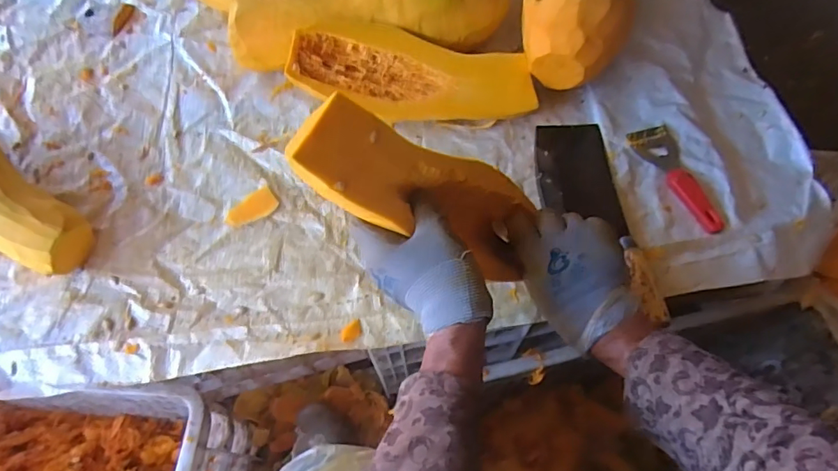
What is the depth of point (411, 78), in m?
0.57
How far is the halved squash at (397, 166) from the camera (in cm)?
43.2
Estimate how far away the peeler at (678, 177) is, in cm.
60.1
